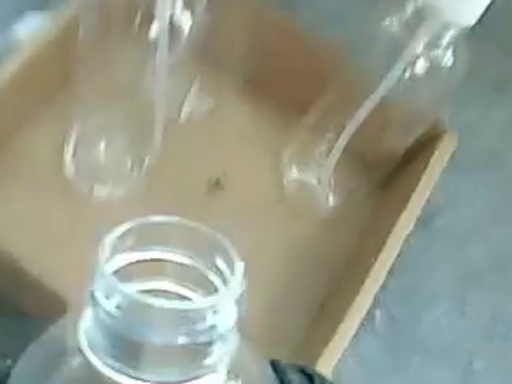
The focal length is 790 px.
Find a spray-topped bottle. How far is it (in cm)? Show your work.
Pixel: (413, 67)
Endpoints: (385, 16), (460, 75)
Apparent size = sqrt((460 - 385)^2 + (75 - 16)^2) = 95 px
Actual size: about 3.2 cm
Depth = focal length * actual size / apparent size = 790 * 3.2 / 95 = 26.6 cm
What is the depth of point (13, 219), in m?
0.300
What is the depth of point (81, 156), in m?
0.320
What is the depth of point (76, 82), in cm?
33.5
